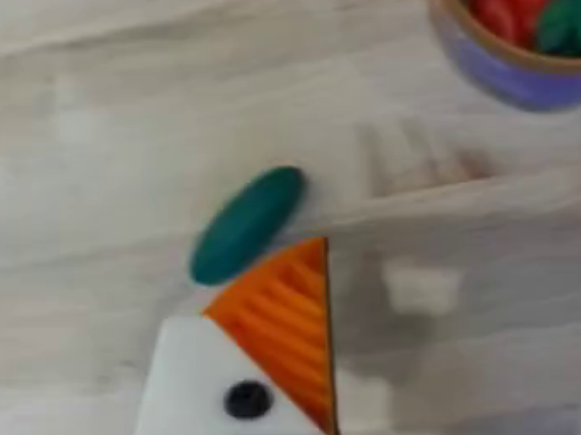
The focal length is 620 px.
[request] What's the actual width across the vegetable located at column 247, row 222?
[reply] approx. 0.036 m
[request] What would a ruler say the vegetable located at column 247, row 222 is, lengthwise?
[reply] approx. 0.090 m
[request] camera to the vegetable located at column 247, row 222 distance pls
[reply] approx. 0.363 m
